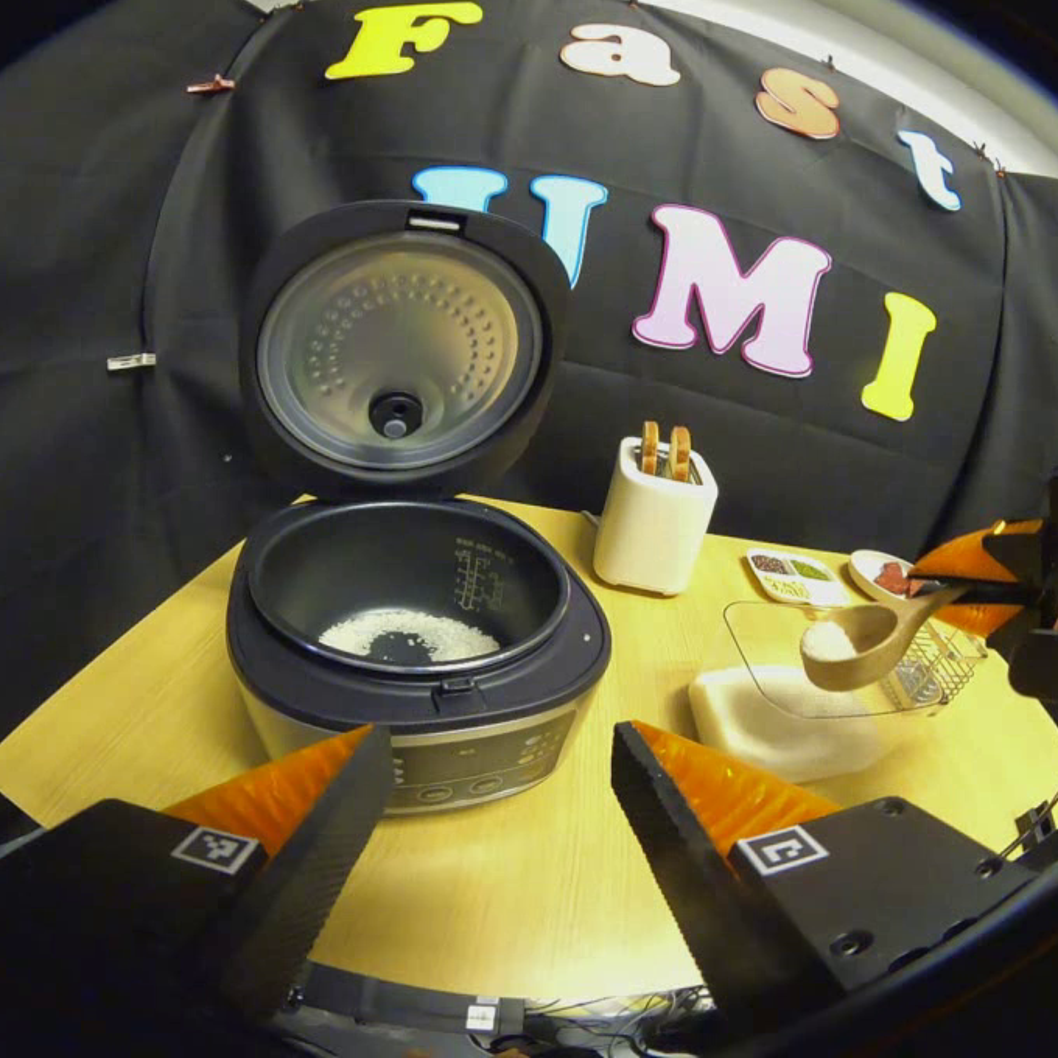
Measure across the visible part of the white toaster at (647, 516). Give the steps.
True size: about 13.0 cm
Edge pixels: (603, 505), (706, 531)
Apparent size = sqrt((706 - 603)^2 + (531 - 505)^2) = 106 px
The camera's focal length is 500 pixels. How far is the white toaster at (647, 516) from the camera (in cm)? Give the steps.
Distance from the camera = focal length * true size / apparent size = 500 * 13.0 / 106 = 61.3 cm
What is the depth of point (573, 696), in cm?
23.6
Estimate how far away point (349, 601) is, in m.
0.398
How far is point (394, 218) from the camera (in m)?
0.248
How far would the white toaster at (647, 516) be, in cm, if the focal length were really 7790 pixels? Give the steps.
Distance from the camera = focal length * true size / apparent size = 7790 * 13.0 / 106 = 955.4 cm
